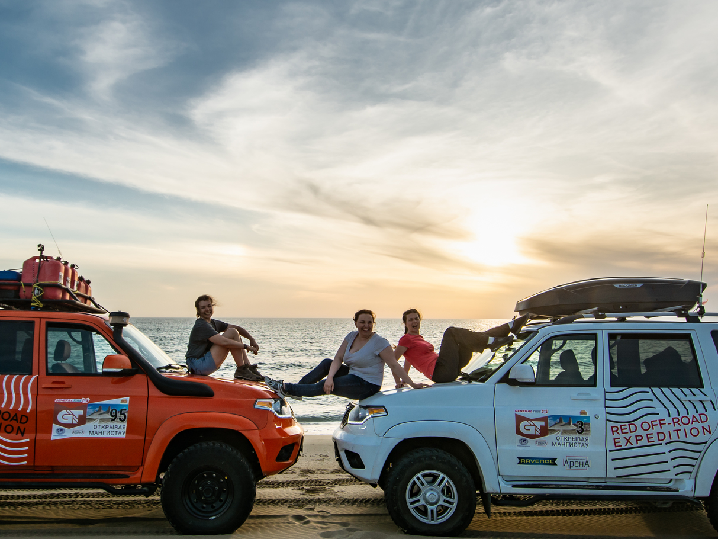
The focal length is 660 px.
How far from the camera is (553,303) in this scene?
24.2 feet

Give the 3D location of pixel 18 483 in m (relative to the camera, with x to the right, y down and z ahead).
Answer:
(-3.04, 1.91, 5.71)

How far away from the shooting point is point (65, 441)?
5.78m

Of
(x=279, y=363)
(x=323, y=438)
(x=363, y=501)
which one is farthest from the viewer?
(x=279, y=363)

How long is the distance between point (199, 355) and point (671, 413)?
4.97 m

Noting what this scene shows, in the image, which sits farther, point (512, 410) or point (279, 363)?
point (279, 363)

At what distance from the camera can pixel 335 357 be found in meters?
8.10

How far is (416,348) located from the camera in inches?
338

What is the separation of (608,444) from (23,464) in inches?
206

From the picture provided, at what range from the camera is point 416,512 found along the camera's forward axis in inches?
240

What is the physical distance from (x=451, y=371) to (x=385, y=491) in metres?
1.62

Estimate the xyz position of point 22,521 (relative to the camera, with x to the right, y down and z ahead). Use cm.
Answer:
(-338, 254, 643)

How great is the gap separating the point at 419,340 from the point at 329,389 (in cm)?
160

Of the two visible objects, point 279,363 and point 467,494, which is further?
point 279,363

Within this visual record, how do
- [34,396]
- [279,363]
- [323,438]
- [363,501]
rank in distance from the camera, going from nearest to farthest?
1. [34,396]
2. [363,501]
3. [323,438]
4. [279,363]

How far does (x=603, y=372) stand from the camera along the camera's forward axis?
628 centimetres

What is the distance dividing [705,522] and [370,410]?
3.69m

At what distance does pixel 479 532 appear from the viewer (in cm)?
638

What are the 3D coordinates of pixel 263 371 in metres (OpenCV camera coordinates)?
(-4.87, 5.17, 33.13)

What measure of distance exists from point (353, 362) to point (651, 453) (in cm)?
317

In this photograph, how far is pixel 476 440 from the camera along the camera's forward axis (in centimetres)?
611

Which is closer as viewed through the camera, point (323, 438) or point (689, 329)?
point (689, 329)

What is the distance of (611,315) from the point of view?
21.7 feet
